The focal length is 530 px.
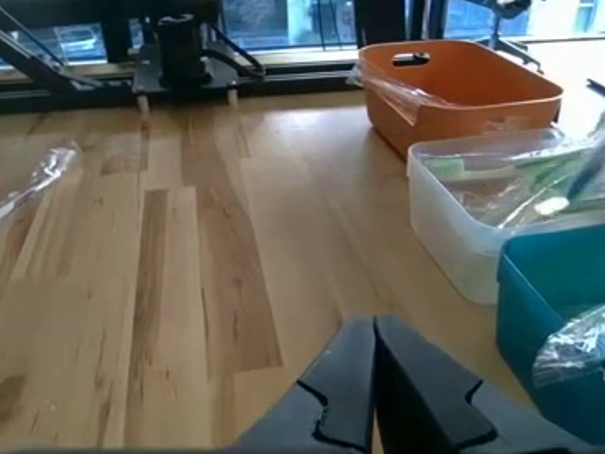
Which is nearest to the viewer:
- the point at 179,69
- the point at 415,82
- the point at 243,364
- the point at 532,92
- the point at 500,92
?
the point at 243,364

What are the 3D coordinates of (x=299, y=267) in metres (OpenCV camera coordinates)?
(-0.002, 0.030, 0.392)

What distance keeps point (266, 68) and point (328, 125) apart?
0.171 meters

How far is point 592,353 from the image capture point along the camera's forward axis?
0.217 meters

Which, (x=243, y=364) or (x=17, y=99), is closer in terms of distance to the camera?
(x=243, y=364)

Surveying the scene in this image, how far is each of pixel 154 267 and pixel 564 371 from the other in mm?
284

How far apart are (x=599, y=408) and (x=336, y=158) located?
1.202 feet

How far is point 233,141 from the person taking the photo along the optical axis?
0.579 metres

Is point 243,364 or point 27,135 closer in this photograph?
point 243,364

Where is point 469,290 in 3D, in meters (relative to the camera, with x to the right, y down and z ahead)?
(0.113, 0.043, 0.350)

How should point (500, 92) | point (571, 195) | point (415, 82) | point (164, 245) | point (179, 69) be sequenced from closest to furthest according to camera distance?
point (571, 195) < point (164, 245) < point (500, 92) < point (415, 82) < point (179, 69)

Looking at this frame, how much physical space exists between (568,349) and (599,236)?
4.86 inches

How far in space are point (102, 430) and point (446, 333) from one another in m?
0.207

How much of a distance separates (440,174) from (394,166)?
14.1cm

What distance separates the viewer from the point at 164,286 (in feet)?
1.237

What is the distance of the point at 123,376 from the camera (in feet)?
1.010

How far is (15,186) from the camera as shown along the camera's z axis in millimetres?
498

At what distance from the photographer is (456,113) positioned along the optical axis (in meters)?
0.433

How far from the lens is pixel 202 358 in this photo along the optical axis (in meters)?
0.319

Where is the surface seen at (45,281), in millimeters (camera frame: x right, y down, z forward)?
(-182, 38, 382)

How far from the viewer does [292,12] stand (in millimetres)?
3486

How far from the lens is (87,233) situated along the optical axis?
1.414ft

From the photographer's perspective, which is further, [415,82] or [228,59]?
[228,59]
